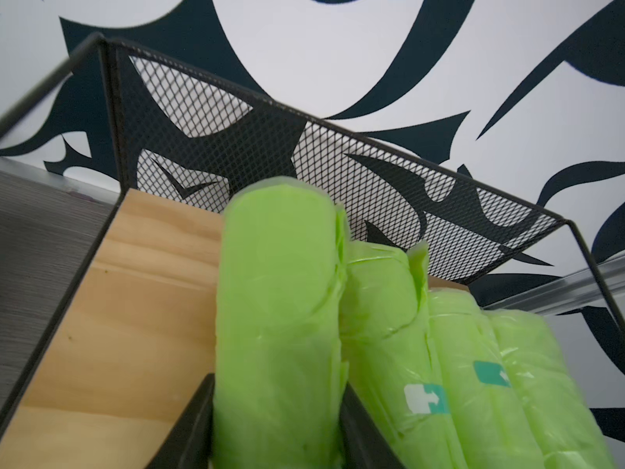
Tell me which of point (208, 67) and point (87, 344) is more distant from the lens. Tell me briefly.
Ranking point (208, 67) and point (87, 344) by depth, the farther comes out as point (208, 67).
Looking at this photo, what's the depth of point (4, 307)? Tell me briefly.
The range from the camera to point (4, 307) is 21.0 centimetres.
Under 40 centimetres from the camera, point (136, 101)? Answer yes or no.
yes
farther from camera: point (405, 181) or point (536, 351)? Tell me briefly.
Measured from the camera, the farther of point (405, 181) and point (536, 351) is point (405, 181).
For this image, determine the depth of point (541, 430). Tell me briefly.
Measured from the camera, point (541, 430) is 14.6 centimetres away.
